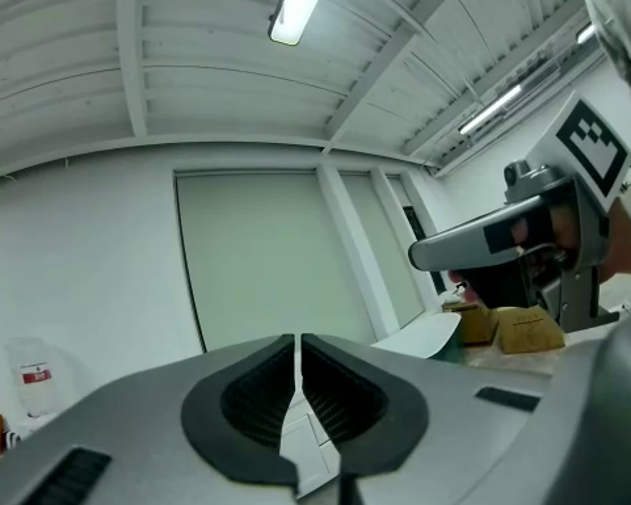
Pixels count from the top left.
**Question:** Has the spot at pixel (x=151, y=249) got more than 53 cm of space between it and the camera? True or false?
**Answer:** true

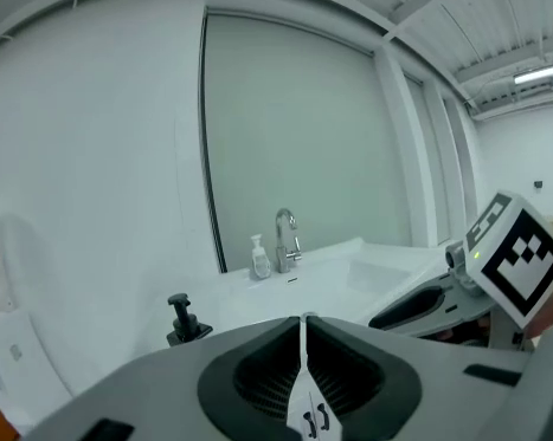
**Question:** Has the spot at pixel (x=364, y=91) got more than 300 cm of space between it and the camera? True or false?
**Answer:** false

